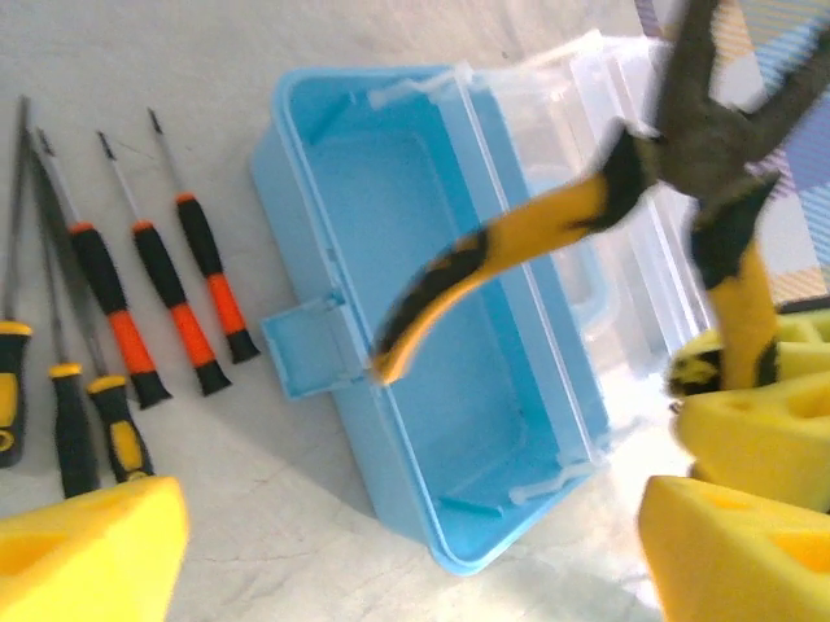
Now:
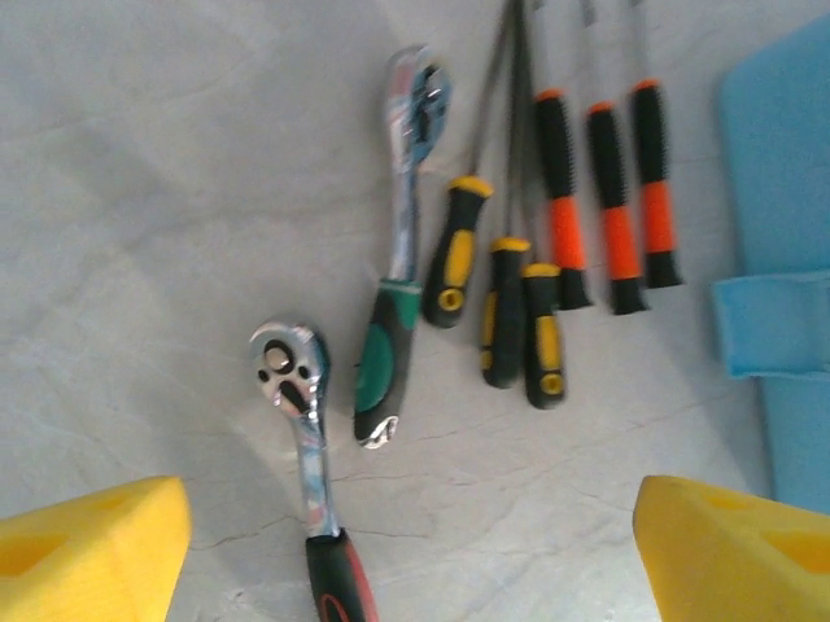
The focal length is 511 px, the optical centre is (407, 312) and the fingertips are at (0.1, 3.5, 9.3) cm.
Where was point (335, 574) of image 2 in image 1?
out of view
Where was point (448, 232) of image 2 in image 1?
out of view
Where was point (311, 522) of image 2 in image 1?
out of view
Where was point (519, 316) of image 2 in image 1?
[91, 431]
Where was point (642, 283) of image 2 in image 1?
[224, 362]
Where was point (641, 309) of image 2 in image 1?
[228, 384]
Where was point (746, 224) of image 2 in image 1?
[298, 289]
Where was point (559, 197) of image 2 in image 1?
[112, 312]
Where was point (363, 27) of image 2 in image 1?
out of view
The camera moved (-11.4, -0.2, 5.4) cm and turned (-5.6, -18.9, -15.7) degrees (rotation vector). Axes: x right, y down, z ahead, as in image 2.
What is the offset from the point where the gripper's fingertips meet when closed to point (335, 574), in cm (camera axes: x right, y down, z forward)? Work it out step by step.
Same point in image 1: out of view, so can't triangulate
Estimated depth: about 18.4 cm
Right of the camera = (x - centre x) * depth / focal length = (335 - 407) * 18.4 / 511 = -2.6 cm
Down from the camera = (y - centre y) * depth / focal length = (574 - 312) * 18.4 / 511 = 9.4 cm
Offset = (right, down, depth) - fingertips = (-2.6, 9.4, 18.4) - (0.1, 3.5, 9.3) = (-2.7, 5.9, 9.1) cm
Would the fingertips close on that exact spot? no
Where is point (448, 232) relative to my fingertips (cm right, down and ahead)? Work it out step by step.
Same point in image 1: out of view, so can't triangulate
Estimated depth: about 20.3 cm
Right of the camera = (x - centre x) * depth / focal length = (448 - 407) * 20.3 / 511 = 1.6 cm
Down from the camera = (y - centre y) * depth / focal length = (232 - 312) * 20.3 / 511 = -3.2 cm
Offset = (right, down, depth) - fingertips = (1.6, -3.2, 20.3) - (0.1, 3.5, 9.3) = (1.5, -6.7, 11.0) cm
Would the fingertips close on that exact spot? no
